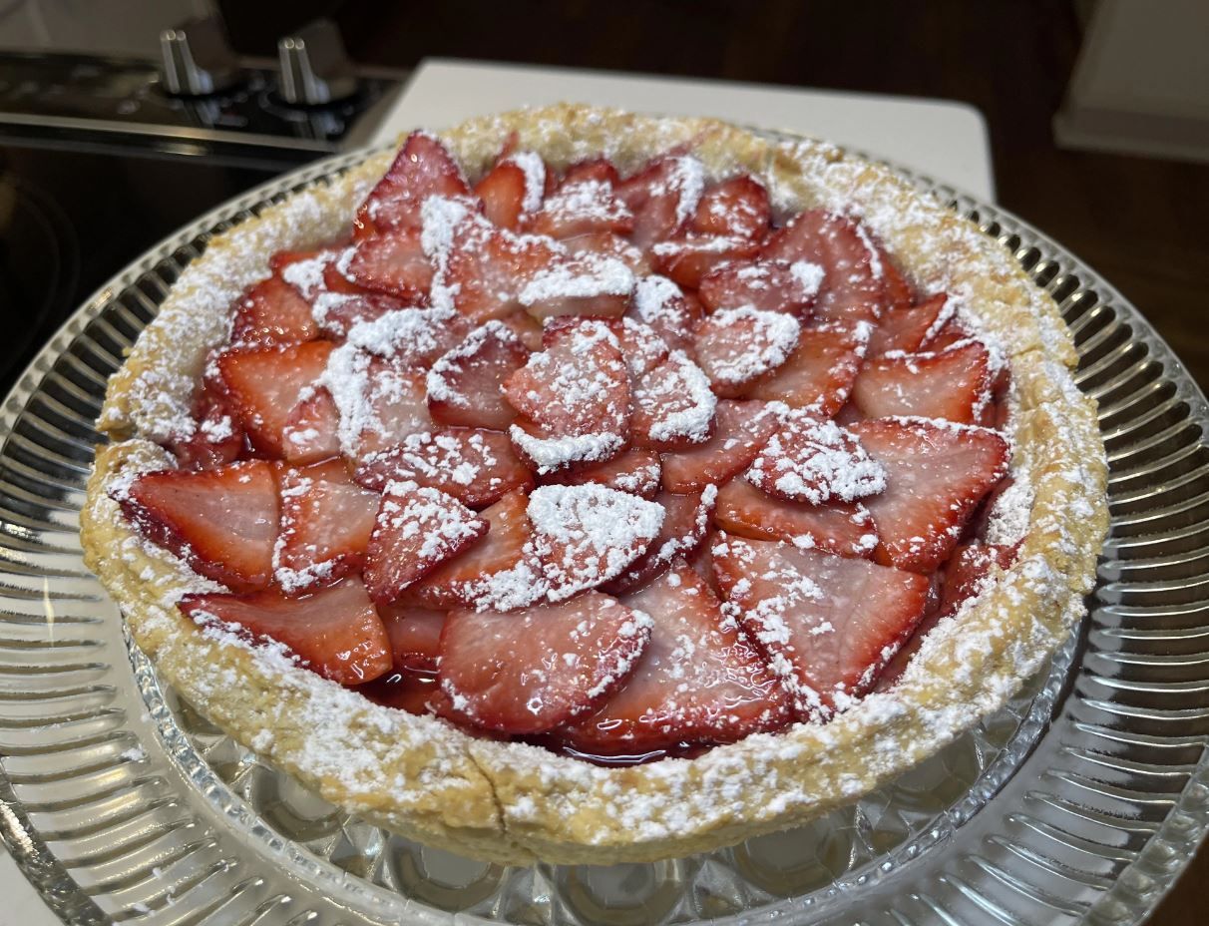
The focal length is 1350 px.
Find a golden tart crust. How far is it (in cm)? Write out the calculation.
Position in the image: (538, 780)
Endpoints: (118, 599), (1104, 482)
Size in pixels = √((1104 − 118)² + (599 − 482)²) = 993 px
Real size ≈ 22.7 cm
Distance = focal length × real size ÷ size in pixels = 1350 × 22.7 ÷ 993 = 30.9 cm
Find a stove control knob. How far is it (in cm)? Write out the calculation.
Position in the image: (314, 66)
Endpoints: (307, 23), (323, 103)
Size in pixels = √((323 − 307)² + (103 − 23)²) = 82 px
Real size ≈ 3.4 cm
Distance = focal length × real size ÷ size in pixels = 1350 × 3.4 ÷ 82 = 56.0 cm
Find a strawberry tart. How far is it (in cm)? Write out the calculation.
Position in the image: (598, 482)
Endpoints: (90, 497), (1105, 468)
Size in pixels = √((1105 − 90)² + (497 − 468)²) = 1015 px
Real size ≈ 25.4 cm
Distance = focal length × real size ÷ size in pixels = 1350 × 25.4 ÷ 1015 = 33.8 cm
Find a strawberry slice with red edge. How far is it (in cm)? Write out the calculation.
Position in the image: (685, 678)
Endpoints: (592, 752), (739, 632)
Size in pixels = √((739 − 592)² + (752 − 632)²) = 190 px
Real size ≈ 4.3 cm
Distance = focal length × real size ÷ size in pixels = 1350 × 4.3 ÷ 190 = 30.6 cm
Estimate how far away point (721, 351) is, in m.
0.367
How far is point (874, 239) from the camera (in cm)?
41.0
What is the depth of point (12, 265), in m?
0.512
